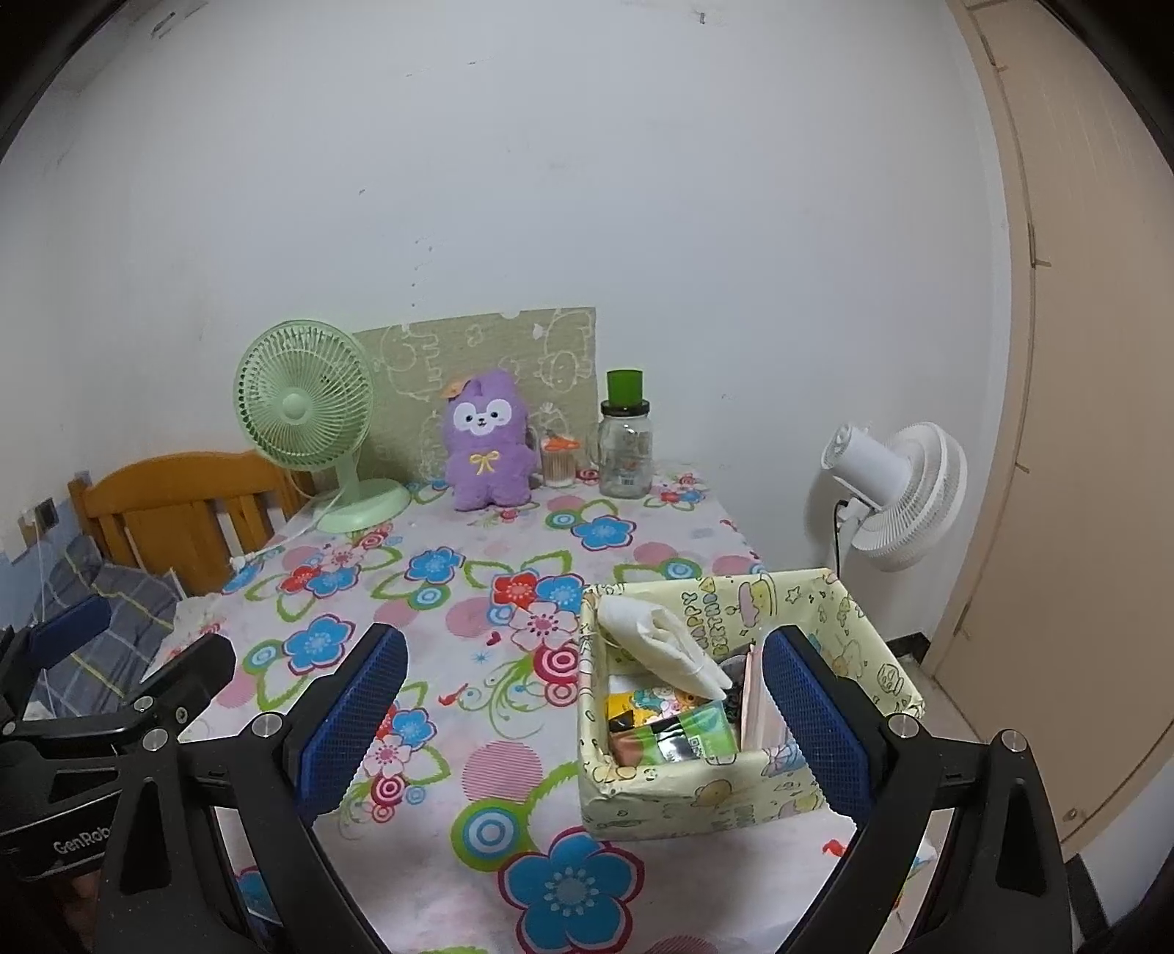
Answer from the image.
If a gripper meant to grasp the leftmost of the purple plush toy or the white fan in the image slipped onto the other one, which did it end up grasping? Answer: The white fan
To shove the white fan toward the middle of the image, which side of it do you press on, right or left? Answer: Right
